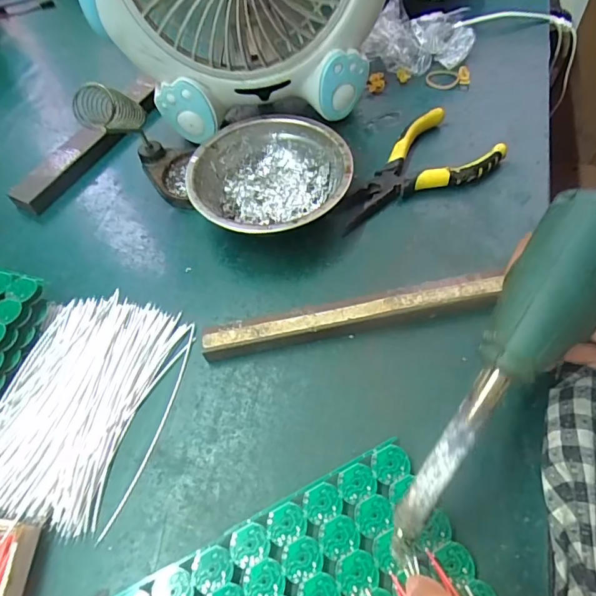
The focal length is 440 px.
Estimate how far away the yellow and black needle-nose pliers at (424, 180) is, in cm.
36.1
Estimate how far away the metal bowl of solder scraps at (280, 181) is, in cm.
35.5
